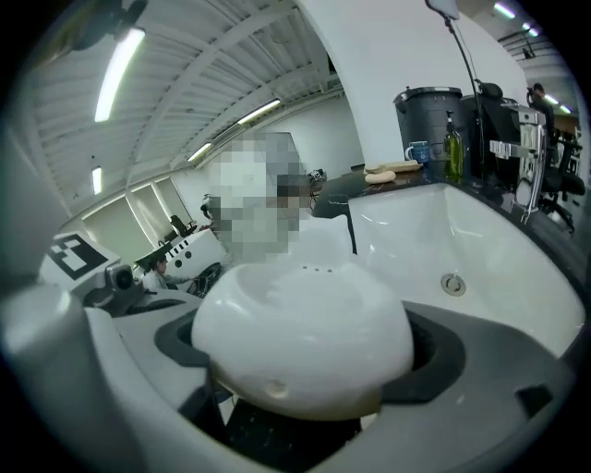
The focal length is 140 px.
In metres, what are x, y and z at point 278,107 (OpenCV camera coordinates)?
(-0.494, -3.506, 3.101)

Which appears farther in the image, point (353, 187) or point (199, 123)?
point (199, 123)

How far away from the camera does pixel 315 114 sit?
3.356 meters

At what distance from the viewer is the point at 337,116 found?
3293 millimetres

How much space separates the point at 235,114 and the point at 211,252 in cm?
337.4

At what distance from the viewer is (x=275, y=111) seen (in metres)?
3.277

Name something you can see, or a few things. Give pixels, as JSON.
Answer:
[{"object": "soap dish", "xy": [300, 333]}, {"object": "sink", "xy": [480, 245]}]

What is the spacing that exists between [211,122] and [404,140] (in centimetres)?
423.3

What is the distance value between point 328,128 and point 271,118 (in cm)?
168.8

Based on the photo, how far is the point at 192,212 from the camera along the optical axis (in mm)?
4573

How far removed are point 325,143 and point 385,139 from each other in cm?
367.9

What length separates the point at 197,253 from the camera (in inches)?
75.80

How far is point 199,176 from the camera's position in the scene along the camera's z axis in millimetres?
4738

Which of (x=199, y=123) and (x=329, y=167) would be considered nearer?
(x=199, y=123)

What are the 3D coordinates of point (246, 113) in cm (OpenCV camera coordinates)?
(-130.9, -314.3, 286.8)

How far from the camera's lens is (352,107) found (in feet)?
2.556

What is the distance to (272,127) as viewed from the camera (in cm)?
371.4
